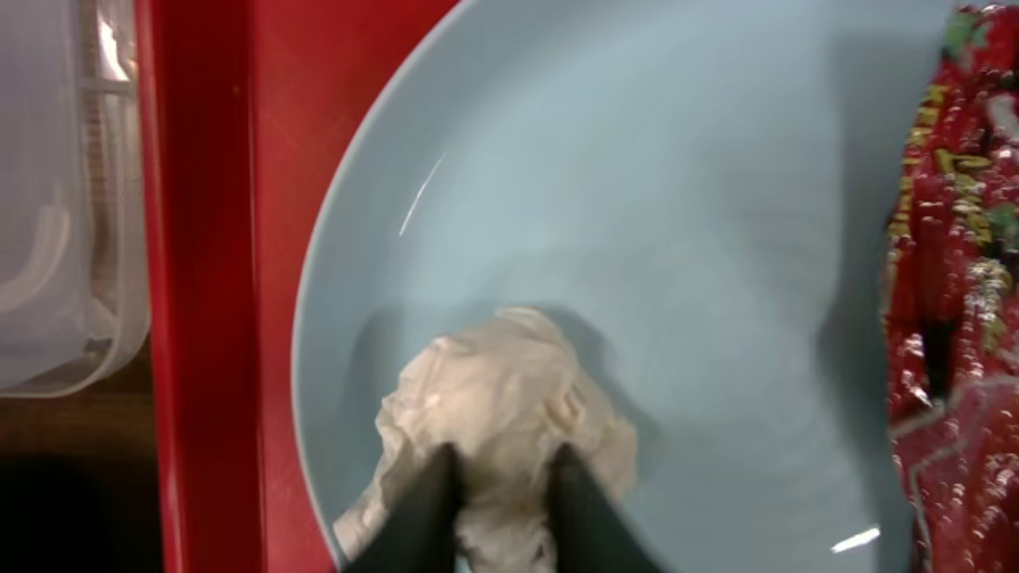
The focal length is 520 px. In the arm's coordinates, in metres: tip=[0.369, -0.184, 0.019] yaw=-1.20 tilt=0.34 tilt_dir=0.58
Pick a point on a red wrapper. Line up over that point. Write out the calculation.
Red wrapper: at (956, 239)
Going straight down, the gripper lands at: (505, 470)
Error right in the picture ~ 0.081 m
Error up in the picture ~ 0.044 m
Picture right, in the arm's axes = (cos(yaw), sin(yaw)) = (cos(-1.20), sin(-1.20)) = (0.362, -0.932)
Picture up, in the arm's axes = (-sin(yaw), cos(yaw)) = (0.932, 0.362)
Move = error right * picture right + error up * picture up = 0.081 * (0.362, -0.932) + 0.044 * (0.932, 0.362) = (0.070, -0.060) m
Target = tip + move = (0.369, -0.184) + (0.070, -0.060) = (0.439, -0.244) m
Length of the move = sqrt(0.070**2 + (-0.060)**2) = 0.092 m
Already lined up (within 0.02 m)? 0.092 >= 0.02, so no
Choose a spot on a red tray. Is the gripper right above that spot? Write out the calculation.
Red tray: at (201, 287)
Going straight down, the gripper lands at: (505, 470)
Error right in the picture ~ -0.068 m
Error up in the picture ~ 0.031 m
Picture right, in the arm's axes = (cos(yaw), sin(yaw)) = (cos(-1.20), sin(-1.20)) = (0.362, -0.932)
Picture up, in the arm's axes = (-sin(yaw), cos(yaw)) = (0.932, 0.362)
Move = error right * picture right + error up * picture up = -0.068 * (0.362, -0.932) + 0.031 * (0.932, 0.362) = (0.004, 0.075) m
Target = tip + move = (0.369, -0.184) + (0.004, 0.075) = (0.373, -0.109) m
Length of the move = sqrt(0.004**2 + 0.075**2) = 0.075 m
Lined up (within 0.02 m)? 0.075 >= 0.02, so no
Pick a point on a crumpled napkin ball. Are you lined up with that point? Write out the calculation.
Crumpled napkin ball: at (502, 390)
Going straight down, the gripper lands at: (505, 470)
Error right in the picture ~ 0.000 m
Error up in the picture ~ 0.016 m
Picture right, in the arm's axes = (cos(yaw), sin(yaw)) = (cos(-1.20), sin(-1.20)) = (0.362, -0.932)
Picture up, in the arm's axes = (-sin(yaw), cos(yaw)) = (0.932, 0.362)
Move = error right * picture right + error up * picture up = 0.000 * (0.362, -0.932) + 0.016 * (0.932, 0.362) = (0.015, 0.006) m
Target = tip + move = (0.369, -0.184) + (0.015, 0.006) = (0.384, -0.178) m
Length of the move = sqrt(0.015**2 + 0.006**2) = 0.016 m
Lined up (within 0.02 m)? 0.016 < 0.02, so yes
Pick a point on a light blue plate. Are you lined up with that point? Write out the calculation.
Light blue plate: at (669, 207)
Going straight down, the gripper lands at: (505, 470)
Error right in the picture ~ 0.033 m
Error up in the picture ~ 0.049 m
Picture right, in the arm's axes = (cos(yaw), sin(yaw)) = (cos(-1.20), sin(-1.20)) = (0.362, -0.932)
Picture up, in the arm's axes = (-sin(yaw), cos(yaw)) = (0.932, 0.362)
Move = error right * picture right + error up * picture up = 0.033 * (0.362, -0.932) + 0.049 * (0.932, 0.362) = (0.058, -0.013) m
Target = tip + move = (0.369, -0.184) + (0.058, -0.013) = (0.427, -0.197) m
Length of the move = sqrt(0.058**2 + (-0.013)**2) = 0.059 m
Lined up (within 0.02 m)? 0.059 >= 0.02, so no
